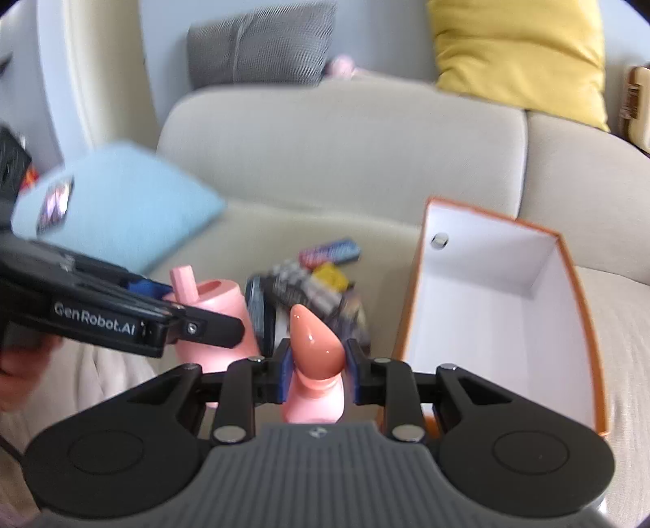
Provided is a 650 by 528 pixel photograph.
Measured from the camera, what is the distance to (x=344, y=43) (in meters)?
0.630

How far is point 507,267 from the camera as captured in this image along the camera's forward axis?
42.9 centimetres

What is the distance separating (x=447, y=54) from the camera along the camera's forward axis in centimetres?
50.5

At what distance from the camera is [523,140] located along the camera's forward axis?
0.484 metres

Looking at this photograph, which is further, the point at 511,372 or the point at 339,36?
the point at 339,36

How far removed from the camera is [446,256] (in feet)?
1.532

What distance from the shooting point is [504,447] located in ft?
0.157

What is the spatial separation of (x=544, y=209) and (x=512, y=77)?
0.967ft

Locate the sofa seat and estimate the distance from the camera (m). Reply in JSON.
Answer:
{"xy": [284, 228], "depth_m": 0.614}

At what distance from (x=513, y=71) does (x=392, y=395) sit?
700 mm

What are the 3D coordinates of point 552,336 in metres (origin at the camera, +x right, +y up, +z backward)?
(0.299, -0.077, -0.320)

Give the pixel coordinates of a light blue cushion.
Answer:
(122, 203)

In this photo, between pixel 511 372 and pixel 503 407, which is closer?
pixel 503 407

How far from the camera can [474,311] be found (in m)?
0.429

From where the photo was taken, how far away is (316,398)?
12.9 centimetres

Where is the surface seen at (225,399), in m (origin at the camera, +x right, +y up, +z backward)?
(-0.027, -0.031, -0.071)

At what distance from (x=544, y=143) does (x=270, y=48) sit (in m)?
0.697

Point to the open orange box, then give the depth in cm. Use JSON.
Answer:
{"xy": [566, 260], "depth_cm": 32.7}

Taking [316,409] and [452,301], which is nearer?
[316,409]

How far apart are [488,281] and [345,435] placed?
1.564ft
